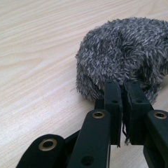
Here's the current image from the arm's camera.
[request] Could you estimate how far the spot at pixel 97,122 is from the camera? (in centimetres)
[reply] About 6.7 centimetres from the camera.
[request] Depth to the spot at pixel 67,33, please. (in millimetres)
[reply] Looks like 225 millimetres.
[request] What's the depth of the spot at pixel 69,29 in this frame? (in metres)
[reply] I'd say 0.230 metres.
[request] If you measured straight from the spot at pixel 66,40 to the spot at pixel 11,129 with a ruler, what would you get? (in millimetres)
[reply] It comes to 129 millimetres.
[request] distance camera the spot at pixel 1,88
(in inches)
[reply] 6.8 inches from the camera.
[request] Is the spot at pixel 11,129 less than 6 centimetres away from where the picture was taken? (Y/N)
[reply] N
